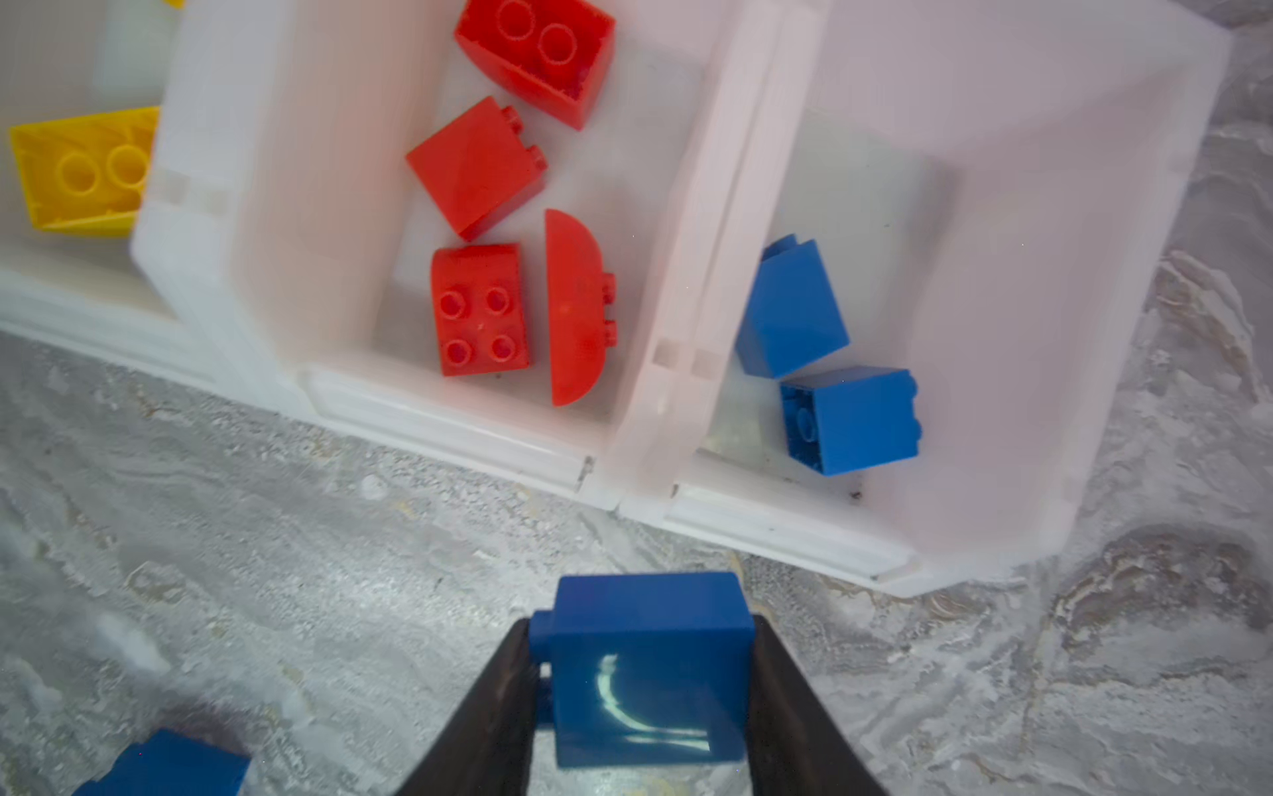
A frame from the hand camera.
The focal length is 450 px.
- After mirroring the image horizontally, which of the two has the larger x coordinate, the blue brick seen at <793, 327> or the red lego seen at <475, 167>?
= the red lego
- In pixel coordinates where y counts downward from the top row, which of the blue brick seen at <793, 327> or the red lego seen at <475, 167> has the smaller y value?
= the red lego
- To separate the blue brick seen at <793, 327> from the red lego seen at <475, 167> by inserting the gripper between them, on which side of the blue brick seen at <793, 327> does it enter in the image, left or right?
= left
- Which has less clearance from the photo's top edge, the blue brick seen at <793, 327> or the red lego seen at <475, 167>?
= the red lego
